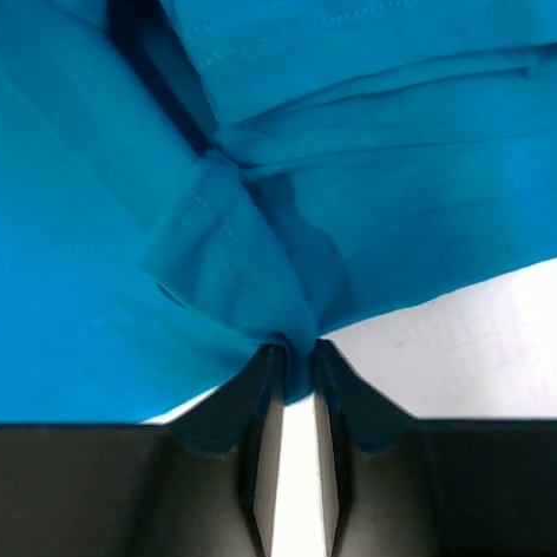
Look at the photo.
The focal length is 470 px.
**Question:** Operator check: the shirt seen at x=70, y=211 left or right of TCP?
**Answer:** left

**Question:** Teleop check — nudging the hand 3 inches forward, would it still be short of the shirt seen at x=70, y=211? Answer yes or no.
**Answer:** no

